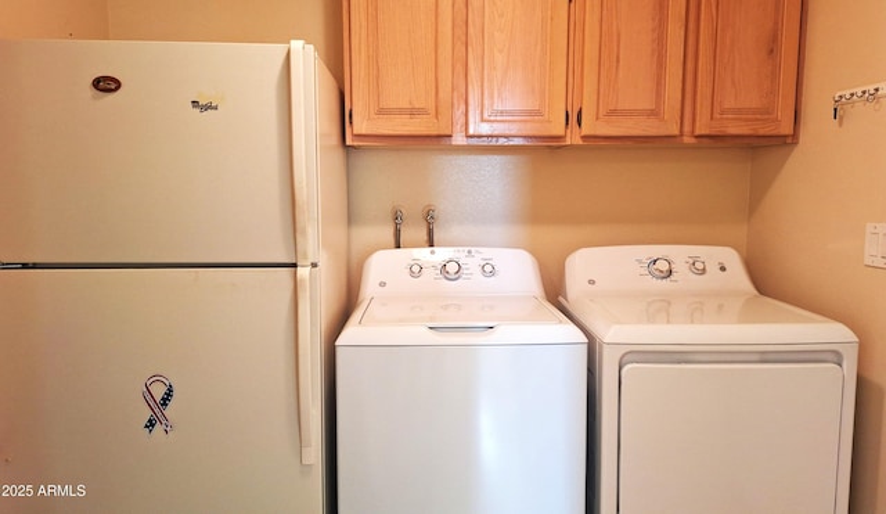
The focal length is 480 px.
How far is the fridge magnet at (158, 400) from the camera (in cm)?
124.0
